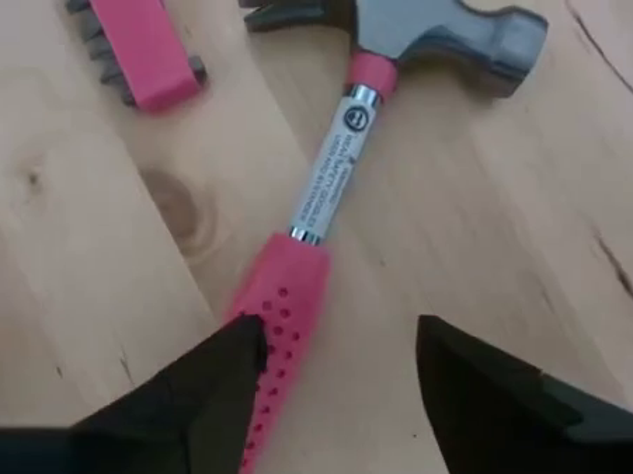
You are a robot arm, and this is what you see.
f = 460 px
**If I poke the left side of the pink handle at column 281, row 293, as seen in the image, does it move closer to the hammer at column 403, row 30?**
yes

**After rotating the photo 90 degrees counterclockwise, is the hammer at column 403, row 30 lower or higher than the pink handle at column 281, row 293?**
higher

